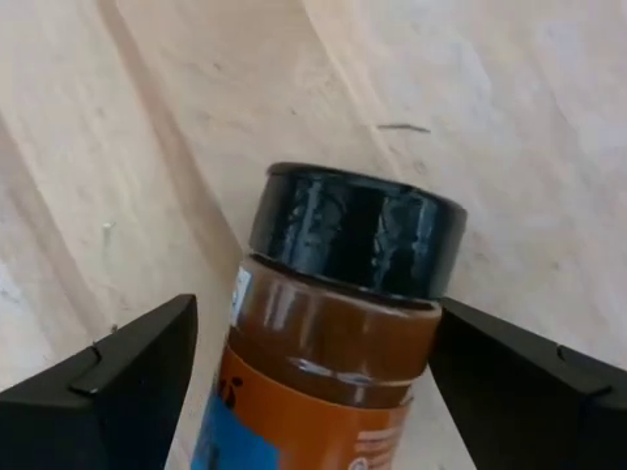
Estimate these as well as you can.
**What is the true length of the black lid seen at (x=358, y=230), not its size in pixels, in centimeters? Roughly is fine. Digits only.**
4

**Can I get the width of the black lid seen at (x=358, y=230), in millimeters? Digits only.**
19

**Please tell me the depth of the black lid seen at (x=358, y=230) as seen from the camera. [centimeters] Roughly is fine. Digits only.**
8

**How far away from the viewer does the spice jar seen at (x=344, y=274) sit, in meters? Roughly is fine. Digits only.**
0.08

